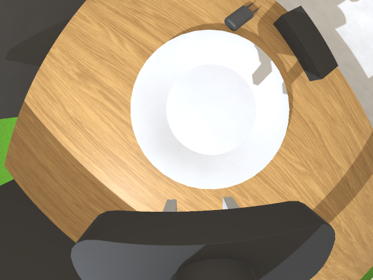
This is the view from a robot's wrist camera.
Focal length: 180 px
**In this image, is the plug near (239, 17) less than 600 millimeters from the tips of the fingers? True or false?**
true

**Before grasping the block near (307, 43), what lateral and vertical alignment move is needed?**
170 millimeters to the right and 193 millimeters up to line up with the block near (307, 43).

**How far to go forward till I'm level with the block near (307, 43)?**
Roughly 83 millimeters ahead of the tips.

